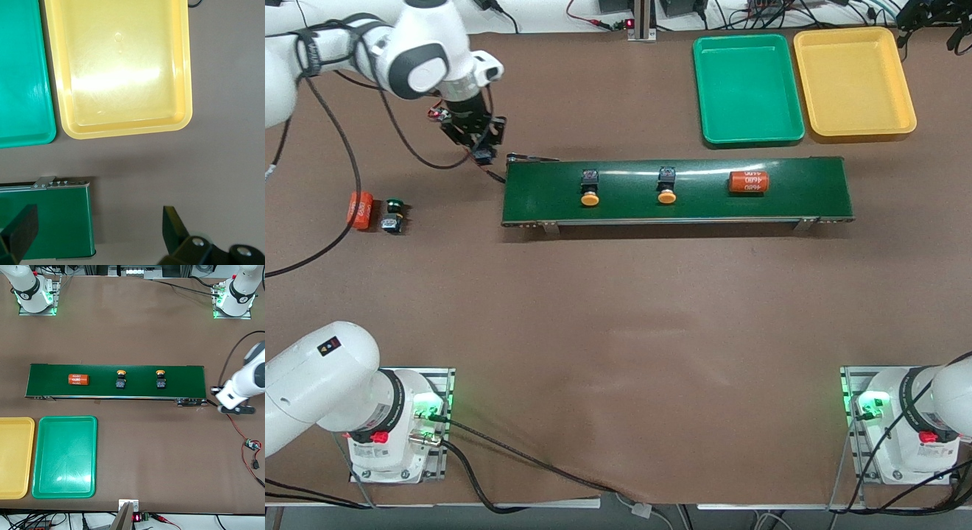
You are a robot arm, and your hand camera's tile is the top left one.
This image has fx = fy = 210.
Operator: in gripper frame, up/down to the yellow tray at (x=120, y=66)? A rough figure will do.
Robot: Up: 164 mm.
Operator: Is the yellow tray at (x=120, y=66) to the gripper's left or to its right?
Robot: Right.
